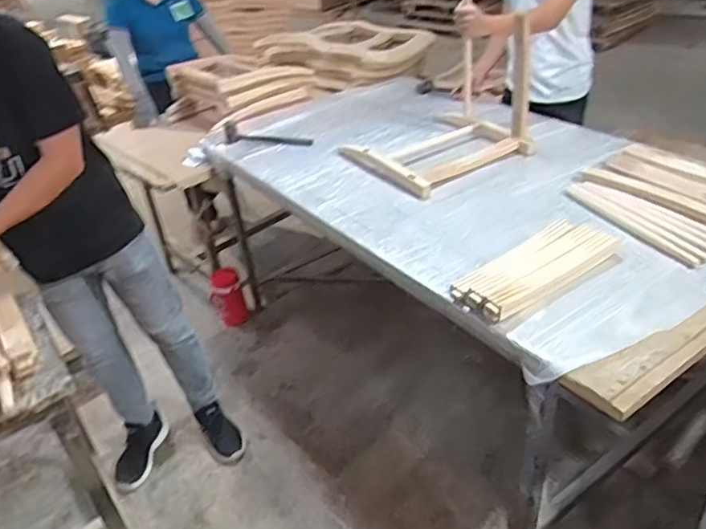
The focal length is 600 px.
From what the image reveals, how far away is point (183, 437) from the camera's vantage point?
6.475 feet

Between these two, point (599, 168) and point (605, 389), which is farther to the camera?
point (599, 168)

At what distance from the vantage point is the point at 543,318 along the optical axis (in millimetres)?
1186

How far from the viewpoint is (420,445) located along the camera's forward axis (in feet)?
6.350

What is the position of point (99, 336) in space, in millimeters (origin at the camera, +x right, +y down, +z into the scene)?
(-722, 205, 1696)

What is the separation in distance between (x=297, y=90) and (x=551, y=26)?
986mm

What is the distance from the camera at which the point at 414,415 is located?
196.4 cm

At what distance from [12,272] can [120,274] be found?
25.0cm

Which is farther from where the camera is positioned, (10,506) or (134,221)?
(10,506)

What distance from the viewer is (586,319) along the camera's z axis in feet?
3.893

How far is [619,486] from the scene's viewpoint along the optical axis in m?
1.627

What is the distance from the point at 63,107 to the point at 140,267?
46.9 cm

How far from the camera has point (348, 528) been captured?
5.511 feet

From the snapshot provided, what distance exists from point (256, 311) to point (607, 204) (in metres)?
1.611

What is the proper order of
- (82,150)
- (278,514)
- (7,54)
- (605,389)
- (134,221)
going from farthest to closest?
(278,514) > (134,221) > (82,150) > (7,54) > (605,389)

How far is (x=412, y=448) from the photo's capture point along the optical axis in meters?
1.941

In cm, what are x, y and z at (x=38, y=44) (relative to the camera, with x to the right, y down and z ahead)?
(-64.2, -44.9, 120.9)

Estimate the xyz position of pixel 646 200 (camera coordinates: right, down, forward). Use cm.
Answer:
(73.3, -16.0, 148.6)

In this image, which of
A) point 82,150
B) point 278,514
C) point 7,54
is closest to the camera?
point 7,54

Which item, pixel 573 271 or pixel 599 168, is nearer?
pixel 573 271

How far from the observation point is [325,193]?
5.871 feet

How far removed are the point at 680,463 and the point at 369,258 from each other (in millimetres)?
1165

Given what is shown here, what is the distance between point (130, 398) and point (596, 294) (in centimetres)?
142.8
